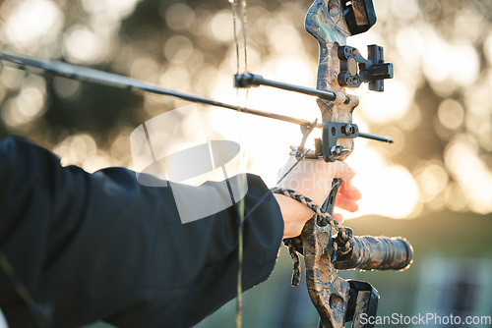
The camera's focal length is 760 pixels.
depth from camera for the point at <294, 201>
104.8 cm

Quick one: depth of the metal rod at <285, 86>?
98.2 cm

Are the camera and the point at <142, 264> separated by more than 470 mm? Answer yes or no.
Yes

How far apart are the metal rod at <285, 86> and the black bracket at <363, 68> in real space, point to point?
24.3 cm

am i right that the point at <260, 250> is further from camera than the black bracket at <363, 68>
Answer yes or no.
No

